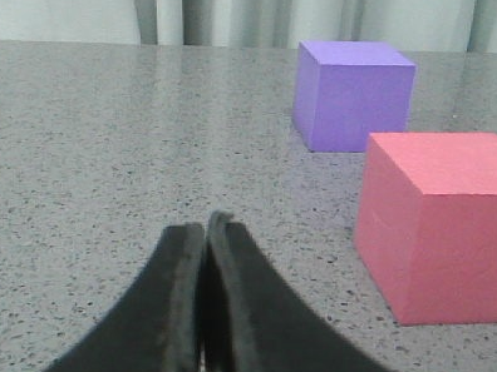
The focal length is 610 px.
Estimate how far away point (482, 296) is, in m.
0.244
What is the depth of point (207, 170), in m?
0.369
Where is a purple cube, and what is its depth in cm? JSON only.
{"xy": [354, 85], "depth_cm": 38.6}
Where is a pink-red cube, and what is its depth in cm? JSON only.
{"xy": [466, 221], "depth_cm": 23.0}
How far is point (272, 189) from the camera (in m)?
0.350
